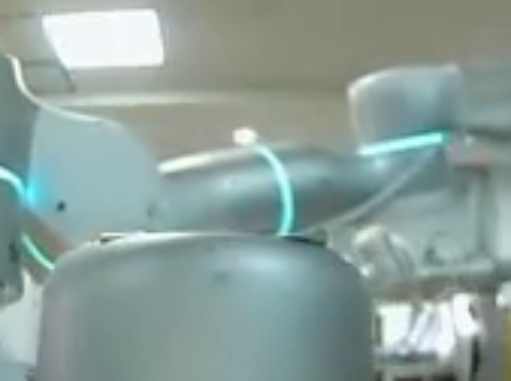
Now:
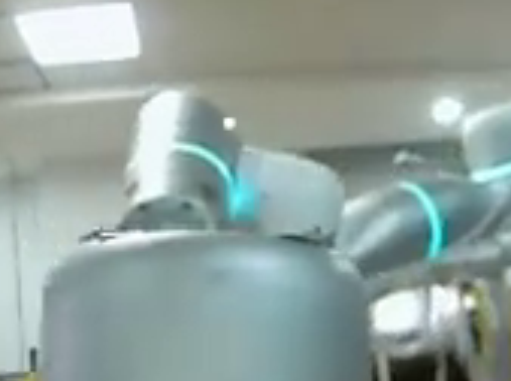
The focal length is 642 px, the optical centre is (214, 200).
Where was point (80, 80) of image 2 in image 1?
[104, 84]
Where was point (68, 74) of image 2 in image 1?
[93, 77]
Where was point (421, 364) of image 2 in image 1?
out of view
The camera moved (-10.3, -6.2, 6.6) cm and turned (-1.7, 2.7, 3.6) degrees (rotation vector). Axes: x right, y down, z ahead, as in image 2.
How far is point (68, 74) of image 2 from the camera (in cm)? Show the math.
Same point in image 1: (93, 77)
Lens distortion: too large to triangulate
Estimated depth: about 384.7 cm
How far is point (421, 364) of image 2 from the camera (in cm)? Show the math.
Same point in image 1: out of view, so can't triangulate
Estimated depth: about 436.4 cm
